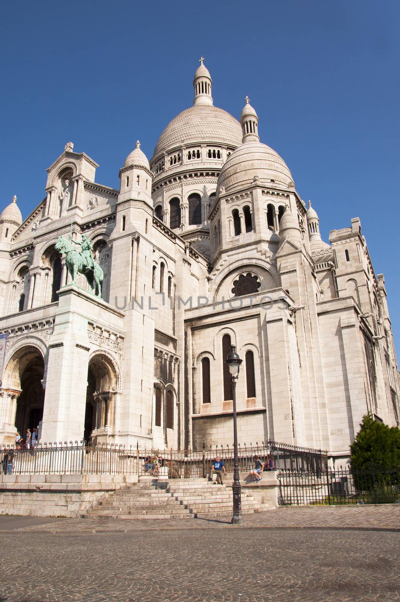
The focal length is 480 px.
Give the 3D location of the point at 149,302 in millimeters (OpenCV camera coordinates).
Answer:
(-2923, 77, 27906)

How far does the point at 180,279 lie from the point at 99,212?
6.76 meters

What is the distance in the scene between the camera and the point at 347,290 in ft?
118

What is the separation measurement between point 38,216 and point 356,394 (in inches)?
972

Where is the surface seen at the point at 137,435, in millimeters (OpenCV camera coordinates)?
(-3049, 6607, 23469)

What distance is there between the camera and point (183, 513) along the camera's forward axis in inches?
608

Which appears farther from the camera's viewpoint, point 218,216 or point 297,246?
point 218,216

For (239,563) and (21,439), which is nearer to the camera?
(239,563)

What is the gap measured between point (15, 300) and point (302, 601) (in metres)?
31.1

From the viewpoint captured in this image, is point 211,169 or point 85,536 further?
point 211,169

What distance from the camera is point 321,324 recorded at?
28.5 m

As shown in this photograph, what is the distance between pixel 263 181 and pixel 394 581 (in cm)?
3265

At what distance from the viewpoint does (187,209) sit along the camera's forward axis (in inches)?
1845

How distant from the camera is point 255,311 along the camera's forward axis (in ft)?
90.9

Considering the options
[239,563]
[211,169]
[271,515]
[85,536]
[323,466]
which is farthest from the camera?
[211,169]

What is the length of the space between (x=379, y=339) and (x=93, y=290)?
852 inches

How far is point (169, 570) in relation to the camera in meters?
7.45

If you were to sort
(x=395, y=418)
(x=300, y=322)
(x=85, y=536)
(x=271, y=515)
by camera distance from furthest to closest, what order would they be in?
1. (x=395, y=418)
2. (x=300, y=322)
3. (x=271, y=515)
4. (x=85, y=536)

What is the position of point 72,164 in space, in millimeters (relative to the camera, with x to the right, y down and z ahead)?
(-8933, -9607, 33562)

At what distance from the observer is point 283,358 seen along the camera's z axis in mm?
25406

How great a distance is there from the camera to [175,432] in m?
27.6

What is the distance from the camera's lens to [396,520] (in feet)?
41.7

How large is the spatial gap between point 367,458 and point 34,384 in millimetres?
18305
